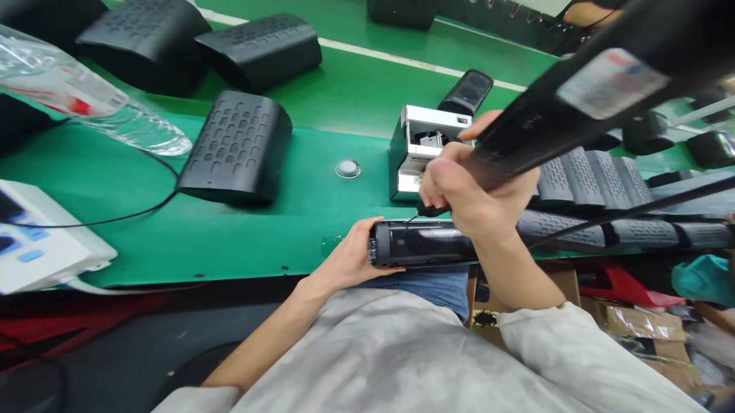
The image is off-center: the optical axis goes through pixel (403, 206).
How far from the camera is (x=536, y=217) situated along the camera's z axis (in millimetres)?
350

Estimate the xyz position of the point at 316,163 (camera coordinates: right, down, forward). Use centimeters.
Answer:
(-18.1, -11.8, 37.6)

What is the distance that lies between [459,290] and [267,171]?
56.8cm

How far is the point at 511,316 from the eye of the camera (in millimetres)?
267

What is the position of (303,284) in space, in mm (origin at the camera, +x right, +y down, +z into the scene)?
(-151, 156, 271)

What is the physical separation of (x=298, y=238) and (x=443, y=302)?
416mm

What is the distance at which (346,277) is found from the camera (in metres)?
0.27

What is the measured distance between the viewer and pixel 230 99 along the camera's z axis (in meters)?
0.27

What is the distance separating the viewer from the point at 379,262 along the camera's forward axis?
25.4cm

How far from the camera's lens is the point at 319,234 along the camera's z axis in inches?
12.90

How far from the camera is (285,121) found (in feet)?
1.10

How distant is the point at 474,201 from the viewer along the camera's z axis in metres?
0.12

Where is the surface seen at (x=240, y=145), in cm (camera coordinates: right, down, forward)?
(-23.1, -11.4, 25.6)

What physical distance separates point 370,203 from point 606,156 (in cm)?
65.2

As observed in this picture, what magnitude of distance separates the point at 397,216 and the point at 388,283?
264 mm

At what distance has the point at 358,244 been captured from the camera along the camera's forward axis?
27.3 cm

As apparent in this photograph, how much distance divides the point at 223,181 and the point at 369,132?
33.1cm

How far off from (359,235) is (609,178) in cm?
63.4
